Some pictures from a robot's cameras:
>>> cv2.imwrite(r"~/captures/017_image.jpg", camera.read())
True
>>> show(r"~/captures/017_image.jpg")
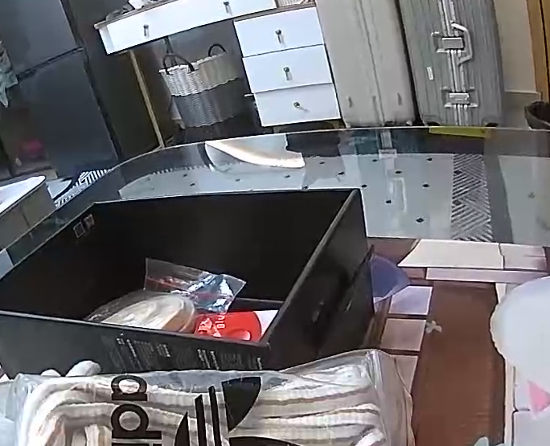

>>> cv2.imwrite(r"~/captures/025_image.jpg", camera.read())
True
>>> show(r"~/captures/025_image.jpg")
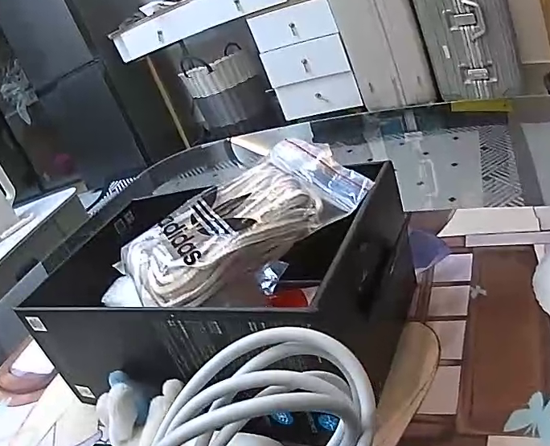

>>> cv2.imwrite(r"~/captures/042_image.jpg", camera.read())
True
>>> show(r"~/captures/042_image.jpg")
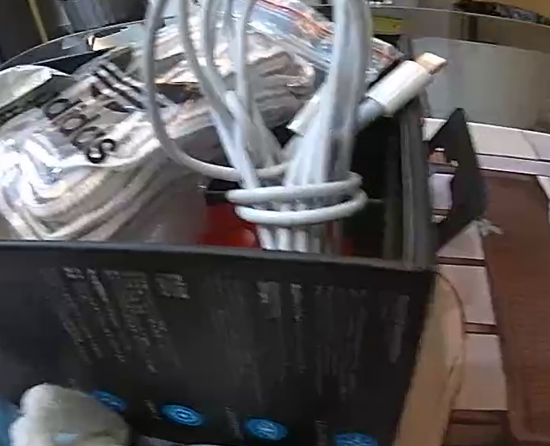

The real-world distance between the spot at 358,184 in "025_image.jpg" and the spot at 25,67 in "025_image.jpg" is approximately 2.64 m.
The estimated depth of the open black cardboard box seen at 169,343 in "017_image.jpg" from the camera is 0.16 m.
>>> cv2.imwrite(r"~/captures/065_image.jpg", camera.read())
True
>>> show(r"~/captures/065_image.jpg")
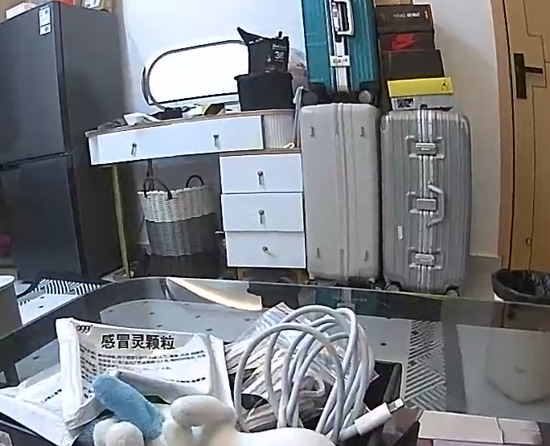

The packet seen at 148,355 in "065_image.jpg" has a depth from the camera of 0.22 m.
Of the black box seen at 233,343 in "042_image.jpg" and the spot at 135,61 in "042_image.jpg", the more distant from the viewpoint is the spot at 135,61 in "042_image.jpg".
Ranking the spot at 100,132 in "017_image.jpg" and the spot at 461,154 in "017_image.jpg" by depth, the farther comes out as the spot at 100,132 in "017_image.jpg".
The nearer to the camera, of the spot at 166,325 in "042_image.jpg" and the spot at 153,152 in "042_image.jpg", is the spot at 166,325 in "042_image.jpg".
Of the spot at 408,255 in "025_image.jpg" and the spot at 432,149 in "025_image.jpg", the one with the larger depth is the spot at 432,149 in "025_image.jpg".
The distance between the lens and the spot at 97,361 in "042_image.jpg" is 0.10 m.
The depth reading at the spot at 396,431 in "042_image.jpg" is 0.10 m.
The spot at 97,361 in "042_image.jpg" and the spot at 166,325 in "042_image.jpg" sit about 0.03 m from each other.
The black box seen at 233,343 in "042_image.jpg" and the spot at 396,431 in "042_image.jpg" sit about 0.04 m from each other.
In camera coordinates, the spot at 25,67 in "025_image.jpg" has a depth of 2.33 m.
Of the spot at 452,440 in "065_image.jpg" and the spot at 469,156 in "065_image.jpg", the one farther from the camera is the spot at 469,156 in "065_image.jpg".
